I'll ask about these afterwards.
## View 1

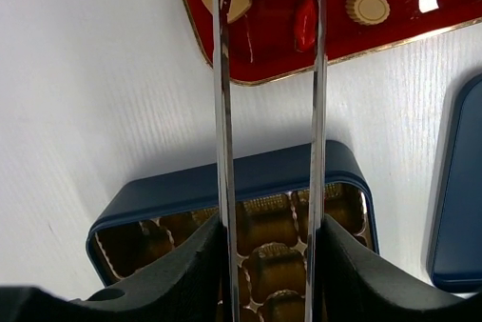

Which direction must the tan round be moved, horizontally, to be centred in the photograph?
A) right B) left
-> B
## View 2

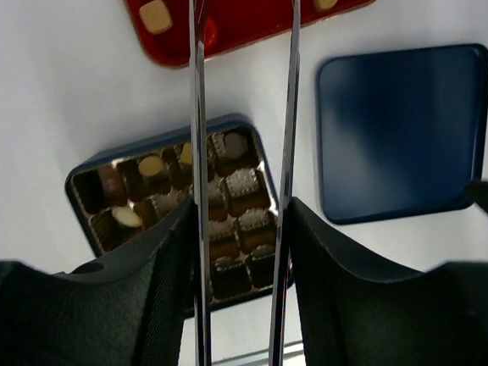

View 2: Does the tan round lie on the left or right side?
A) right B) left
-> B
